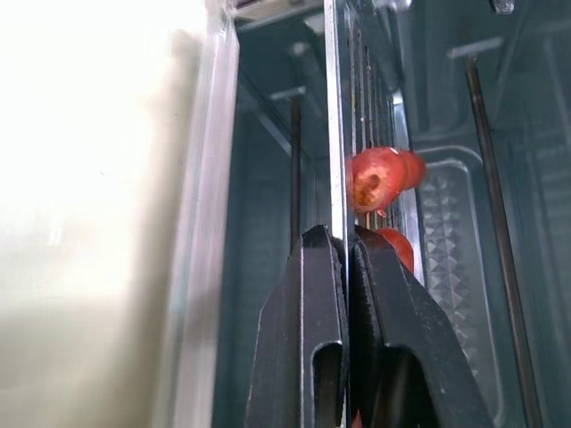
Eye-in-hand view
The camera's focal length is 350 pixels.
(1) camera to the point at [305, 93] distance pls
I need it in centimetres.
Solution: around 22.9 centimeters
(2) camera to the point at [435, 340] distance pls
I need it in centimetres.
Solution: around 5.7 centimeters
(3) camera to the point at [382, 175] distance pls
I need it in centimetres.
Solution: around 11.1 centimeters
(4) camera to the point at [263, 28] distance pls
I need it in centimetres.
Solution: around 18.4 centimeters
(5) camera to the point at [354, 303] distance pls
I need it in centimetres.
Solution: around 7.1 centimeters
(6) camera to the point at [282, 328] distance pls
I need it in centimetres.
Solution: around 6.1 centimeters
(7) So how far away from us is the point at [330, 350] in this picture? I need it in centimetres.
Solution: around 5.7 centimeters
